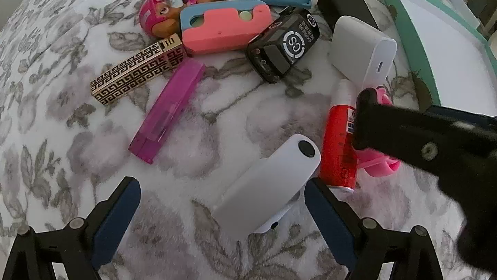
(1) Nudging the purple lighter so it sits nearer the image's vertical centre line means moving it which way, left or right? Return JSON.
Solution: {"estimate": "right"}
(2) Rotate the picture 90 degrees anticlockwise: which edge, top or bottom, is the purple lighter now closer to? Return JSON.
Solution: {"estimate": "bottom"}
